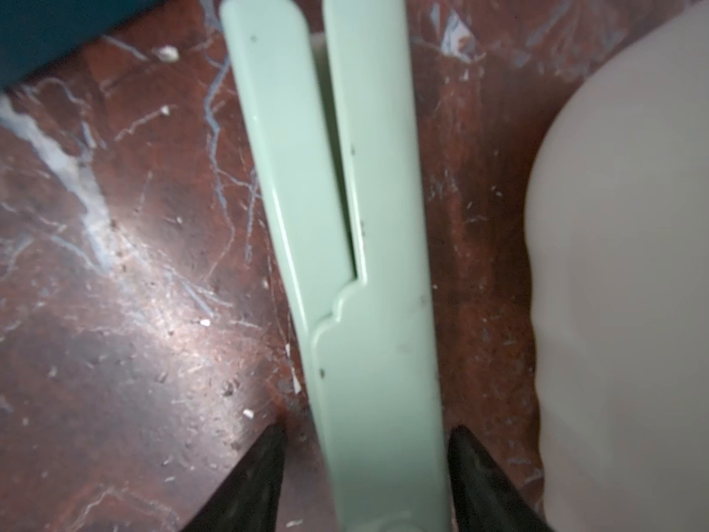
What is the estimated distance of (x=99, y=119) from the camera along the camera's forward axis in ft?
0.26

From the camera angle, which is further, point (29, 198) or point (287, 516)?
point (287, 516)

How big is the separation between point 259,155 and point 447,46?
0.07 m

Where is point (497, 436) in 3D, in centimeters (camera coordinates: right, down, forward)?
(5.3, 5.9, 10.9)

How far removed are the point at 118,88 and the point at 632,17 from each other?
0.15 m

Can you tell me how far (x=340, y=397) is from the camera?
0.07 meters

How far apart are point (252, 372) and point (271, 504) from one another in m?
0.03

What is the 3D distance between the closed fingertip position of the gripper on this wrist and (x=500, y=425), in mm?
52

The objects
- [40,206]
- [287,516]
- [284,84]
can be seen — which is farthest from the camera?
[287,516]

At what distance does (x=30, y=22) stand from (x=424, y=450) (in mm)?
124

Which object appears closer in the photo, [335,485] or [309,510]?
[335,485]

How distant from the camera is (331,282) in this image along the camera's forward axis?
0.213ft

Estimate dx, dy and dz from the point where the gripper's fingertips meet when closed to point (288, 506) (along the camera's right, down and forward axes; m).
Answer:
(-0.026, 0.026, 0.008)

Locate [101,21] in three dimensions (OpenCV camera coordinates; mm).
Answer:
(-60, -54, 73)

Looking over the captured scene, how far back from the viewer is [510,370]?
105 mm

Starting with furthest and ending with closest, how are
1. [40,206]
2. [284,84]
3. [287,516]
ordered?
[287,516] > [40,206] > [284,84]

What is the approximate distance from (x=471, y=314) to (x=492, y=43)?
7.8 centimetres

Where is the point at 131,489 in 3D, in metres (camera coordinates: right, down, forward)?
(-0.070, 0.066, 0.096)

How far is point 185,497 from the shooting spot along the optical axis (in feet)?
0.32

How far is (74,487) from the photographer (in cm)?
9.3

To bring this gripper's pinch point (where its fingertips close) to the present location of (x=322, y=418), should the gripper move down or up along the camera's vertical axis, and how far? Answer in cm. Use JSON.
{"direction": "up", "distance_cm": 1.9}

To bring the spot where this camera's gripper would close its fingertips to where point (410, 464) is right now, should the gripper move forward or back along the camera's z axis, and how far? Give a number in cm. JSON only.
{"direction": "back", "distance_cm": 2.2}

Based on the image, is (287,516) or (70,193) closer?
(70,193)

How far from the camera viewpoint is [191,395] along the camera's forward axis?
93 mm

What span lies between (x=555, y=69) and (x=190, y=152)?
11.1cm

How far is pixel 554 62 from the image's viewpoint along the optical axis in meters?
0.09

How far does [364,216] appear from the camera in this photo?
6.3cm
